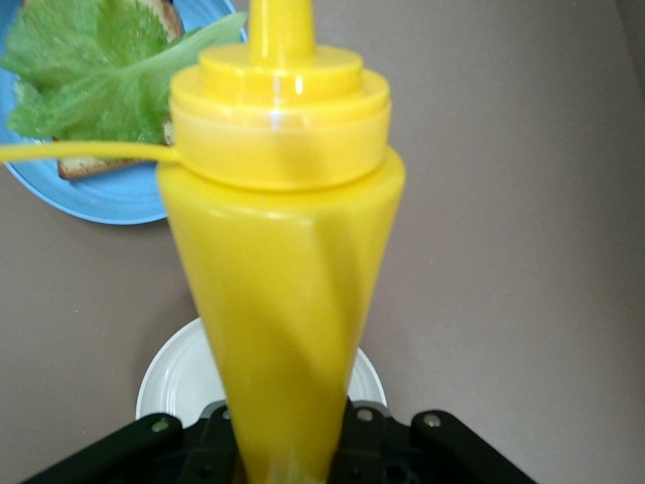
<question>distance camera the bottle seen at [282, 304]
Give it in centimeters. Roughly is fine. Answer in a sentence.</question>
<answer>It's 7 cm away.</answer>
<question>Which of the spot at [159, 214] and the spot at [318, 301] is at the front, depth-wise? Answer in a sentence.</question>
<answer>The spot at [318, 301] is nearer the lens.</answer>
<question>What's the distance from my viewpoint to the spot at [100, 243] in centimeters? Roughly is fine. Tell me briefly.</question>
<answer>Somewhere near 31 cm.</answer>
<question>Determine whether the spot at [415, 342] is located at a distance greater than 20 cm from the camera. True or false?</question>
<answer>true</answer>
